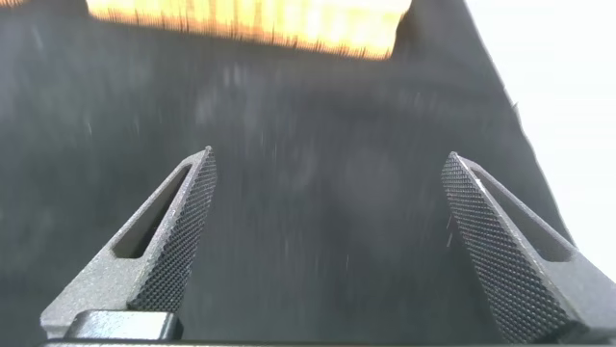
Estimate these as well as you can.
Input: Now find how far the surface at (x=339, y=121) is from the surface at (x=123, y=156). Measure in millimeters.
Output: 205 mm.
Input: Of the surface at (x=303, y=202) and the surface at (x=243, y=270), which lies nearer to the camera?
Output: The surface at (x=243, y=270).
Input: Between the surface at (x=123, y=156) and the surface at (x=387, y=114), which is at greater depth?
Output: The surface at (x=387, y=114).
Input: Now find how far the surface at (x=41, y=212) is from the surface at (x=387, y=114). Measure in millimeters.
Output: 322 mm.
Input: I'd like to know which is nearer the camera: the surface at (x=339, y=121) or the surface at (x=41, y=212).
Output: The surface at (x=41, y=212).
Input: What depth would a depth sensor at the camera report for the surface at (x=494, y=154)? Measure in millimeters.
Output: 317 mm.
